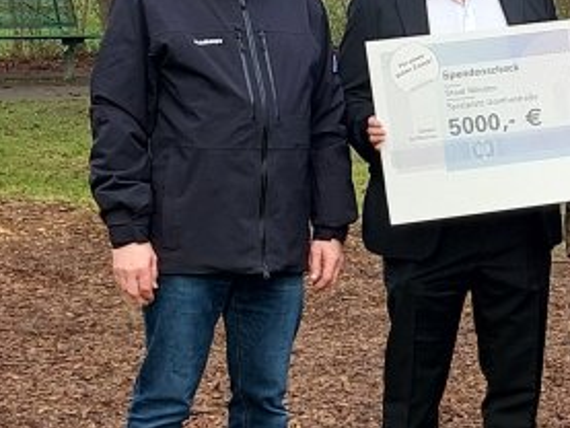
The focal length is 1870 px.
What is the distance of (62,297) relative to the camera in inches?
429

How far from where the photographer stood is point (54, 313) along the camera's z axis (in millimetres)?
10467

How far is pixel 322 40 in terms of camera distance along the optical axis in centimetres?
525

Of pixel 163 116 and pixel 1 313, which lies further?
pixel 1 313

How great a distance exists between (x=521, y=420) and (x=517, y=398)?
73 mm

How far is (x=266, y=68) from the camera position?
16.6 ft

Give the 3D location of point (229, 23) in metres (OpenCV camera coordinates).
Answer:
(-0.15, -0.51, 5.04)

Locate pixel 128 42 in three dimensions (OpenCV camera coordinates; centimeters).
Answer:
(-41, -45, 499)

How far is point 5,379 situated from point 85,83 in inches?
535

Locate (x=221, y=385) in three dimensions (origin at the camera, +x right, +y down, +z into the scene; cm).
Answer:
(-30, 81, 892)

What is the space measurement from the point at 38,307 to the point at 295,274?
5.61 m

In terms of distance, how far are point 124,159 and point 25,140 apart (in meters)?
12.1

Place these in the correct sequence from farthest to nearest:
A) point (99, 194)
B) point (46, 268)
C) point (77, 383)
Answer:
1. point (46, 268)
2. point (77, 383)
3. point (99, 194)

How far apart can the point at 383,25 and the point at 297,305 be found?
2.72 feet

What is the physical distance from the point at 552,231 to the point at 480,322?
348 millimetres

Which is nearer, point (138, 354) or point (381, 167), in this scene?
point (381, 167)

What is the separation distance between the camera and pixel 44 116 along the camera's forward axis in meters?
18.8

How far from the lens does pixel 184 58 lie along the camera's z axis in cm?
498

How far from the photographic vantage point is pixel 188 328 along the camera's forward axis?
5123 mm

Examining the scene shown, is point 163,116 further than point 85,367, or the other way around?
point 85,367

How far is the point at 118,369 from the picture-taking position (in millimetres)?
9238

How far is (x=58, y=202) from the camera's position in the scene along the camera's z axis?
13925 mm

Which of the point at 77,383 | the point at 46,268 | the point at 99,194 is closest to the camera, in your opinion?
the point at 99,194
